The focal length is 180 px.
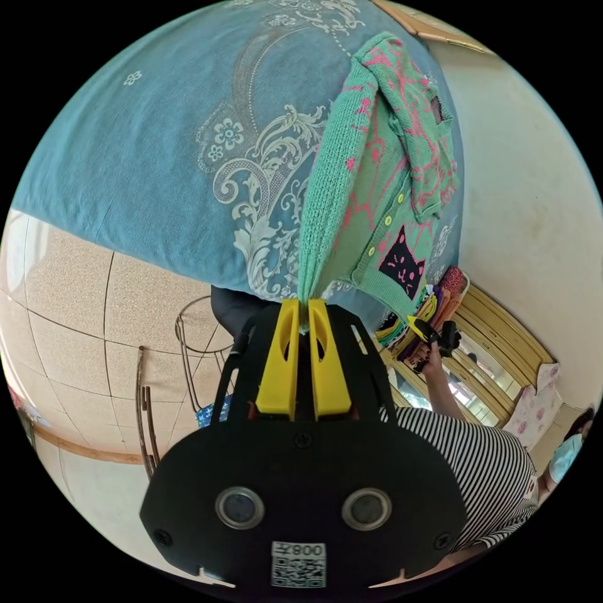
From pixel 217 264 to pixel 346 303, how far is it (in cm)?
38.0

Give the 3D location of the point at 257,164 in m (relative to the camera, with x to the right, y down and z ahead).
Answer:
(-0.062, -0.192, 0.189)

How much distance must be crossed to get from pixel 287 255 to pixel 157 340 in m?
1.040

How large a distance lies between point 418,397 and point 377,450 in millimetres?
2238

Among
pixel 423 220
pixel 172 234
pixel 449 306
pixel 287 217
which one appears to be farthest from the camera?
pixel 449 306

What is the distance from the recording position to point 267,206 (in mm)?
237

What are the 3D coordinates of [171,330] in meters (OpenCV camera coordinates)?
(-0.773, 0.141, 0.851)

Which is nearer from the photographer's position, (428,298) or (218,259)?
(218,259)

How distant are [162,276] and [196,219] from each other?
28.03 inches

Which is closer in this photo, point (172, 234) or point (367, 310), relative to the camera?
point (172, 234)

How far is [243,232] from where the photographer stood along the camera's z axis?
0.239m

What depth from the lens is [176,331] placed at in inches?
33.66

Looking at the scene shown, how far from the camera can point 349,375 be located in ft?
0.240

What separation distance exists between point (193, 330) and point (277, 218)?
95.9 cm

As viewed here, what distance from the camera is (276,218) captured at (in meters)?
0.256

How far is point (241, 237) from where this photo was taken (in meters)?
0.242

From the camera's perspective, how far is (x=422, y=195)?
36.5cm

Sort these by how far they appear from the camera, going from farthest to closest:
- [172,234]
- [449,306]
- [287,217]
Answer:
[449,306]
[287,217]
[172,234]

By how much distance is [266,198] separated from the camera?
0.228m

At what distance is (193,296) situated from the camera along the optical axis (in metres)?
0.818

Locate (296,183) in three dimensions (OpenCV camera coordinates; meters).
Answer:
(-0.012, -0.192, 0.237)
